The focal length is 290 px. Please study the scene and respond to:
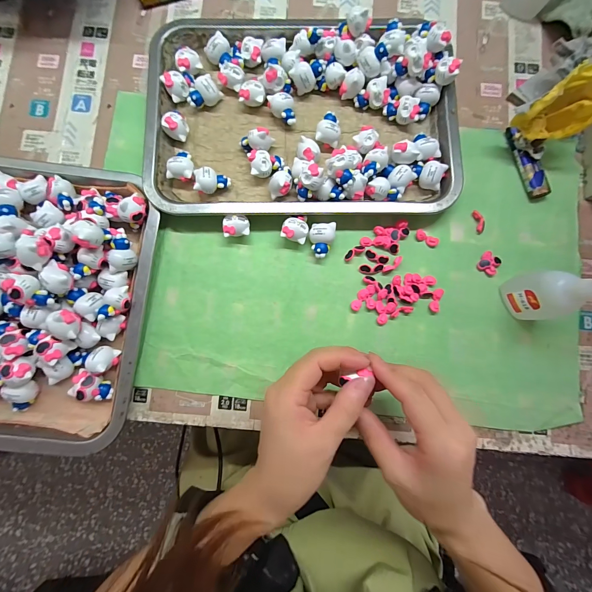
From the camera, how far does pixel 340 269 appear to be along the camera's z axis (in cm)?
29.3

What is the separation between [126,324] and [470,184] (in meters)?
0.374

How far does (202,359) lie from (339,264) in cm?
16.4

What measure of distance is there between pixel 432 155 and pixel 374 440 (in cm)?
26.9

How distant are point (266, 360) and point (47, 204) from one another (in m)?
0.253

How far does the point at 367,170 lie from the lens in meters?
0.279

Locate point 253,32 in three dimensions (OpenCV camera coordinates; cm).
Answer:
(-4.6, -28.2, 31.2)

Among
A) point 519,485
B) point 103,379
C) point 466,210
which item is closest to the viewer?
point 103,379

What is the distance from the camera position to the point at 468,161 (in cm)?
31.1

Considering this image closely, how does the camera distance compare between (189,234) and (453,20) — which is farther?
(453,20)

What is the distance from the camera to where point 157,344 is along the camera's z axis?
28.4 cm

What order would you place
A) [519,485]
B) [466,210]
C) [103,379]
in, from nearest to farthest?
[103,379], [466,210], [519,485]

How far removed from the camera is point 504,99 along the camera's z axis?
0.319 meters

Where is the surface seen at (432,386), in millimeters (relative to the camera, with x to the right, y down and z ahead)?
(92, 61, 196)

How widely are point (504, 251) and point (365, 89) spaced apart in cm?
21.8

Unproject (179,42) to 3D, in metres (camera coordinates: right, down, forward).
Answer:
(-0.124, -0.270, 0.309)

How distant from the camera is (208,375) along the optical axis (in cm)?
27.9

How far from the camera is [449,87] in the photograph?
0.985 feet

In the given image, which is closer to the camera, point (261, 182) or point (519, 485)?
point (261, 182)

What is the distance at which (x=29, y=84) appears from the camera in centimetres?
31.4

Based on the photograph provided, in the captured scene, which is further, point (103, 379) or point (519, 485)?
point (519, 485)

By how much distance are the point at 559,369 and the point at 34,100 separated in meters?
0.610

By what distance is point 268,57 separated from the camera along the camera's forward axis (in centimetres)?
30.8
